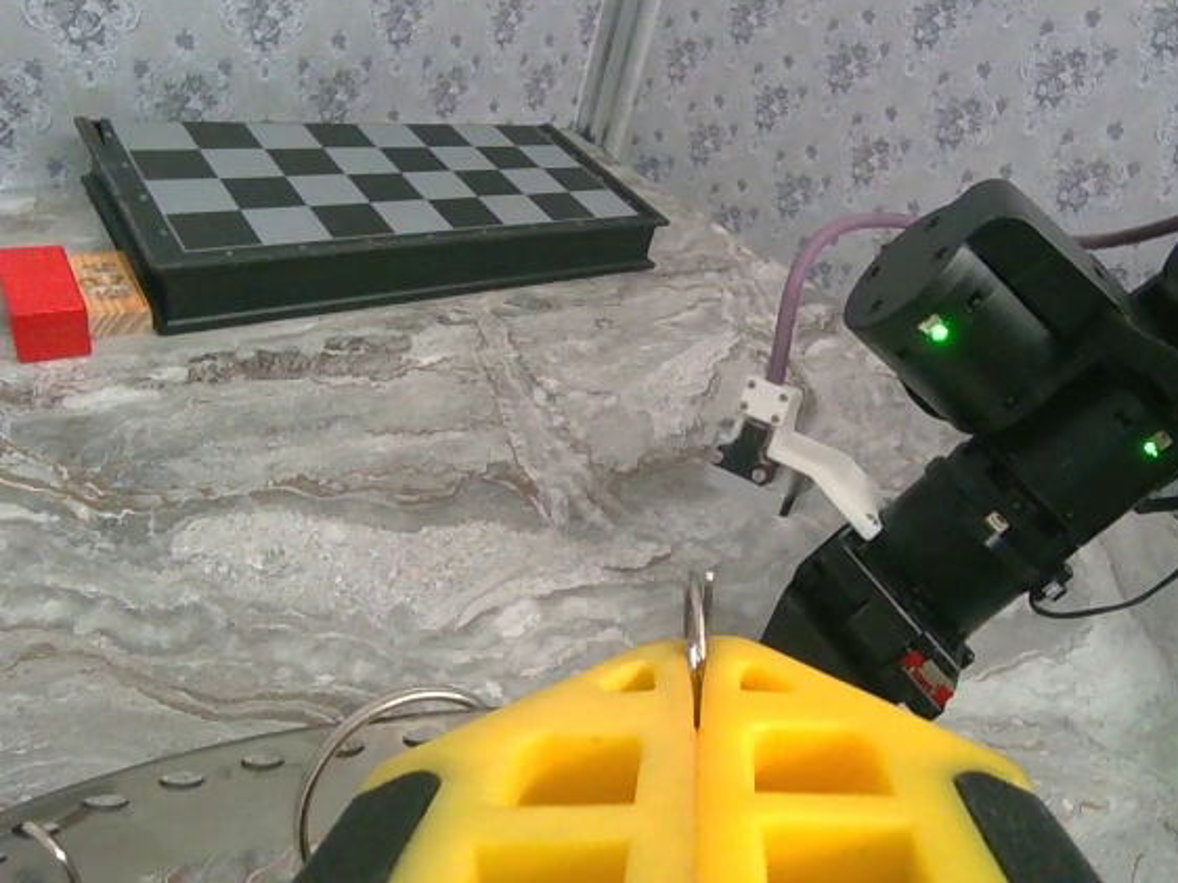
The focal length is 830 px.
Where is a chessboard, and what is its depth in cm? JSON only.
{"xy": [240, 221], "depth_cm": 47.5}
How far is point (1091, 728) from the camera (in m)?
0.42
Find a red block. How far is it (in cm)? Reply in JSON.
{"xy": [49, 315], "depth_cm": 39.1}
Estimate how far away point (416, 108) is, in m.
0.74
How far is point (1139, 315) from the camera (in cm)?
27.7
